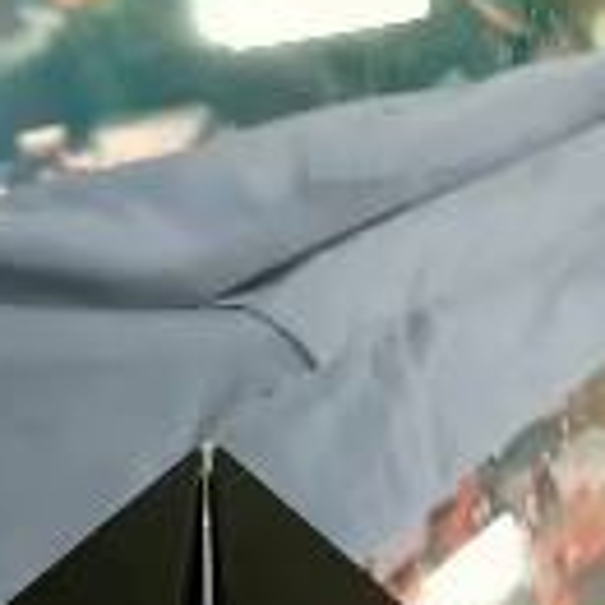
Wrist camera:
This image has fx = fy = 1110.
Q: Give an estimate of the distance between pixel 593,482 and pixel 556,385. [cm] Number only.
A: 8.2
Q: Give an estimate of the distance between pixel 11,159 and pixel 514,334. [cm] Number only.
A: 32.7
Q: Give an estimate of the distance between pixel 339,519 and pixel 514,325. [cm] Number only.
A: 17.5
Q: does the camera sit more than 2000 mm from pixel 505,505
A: no
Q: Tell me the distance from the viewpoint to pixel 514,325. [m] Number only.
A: 0.603
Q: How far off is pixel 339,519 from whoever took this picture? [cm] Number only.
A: 48.3
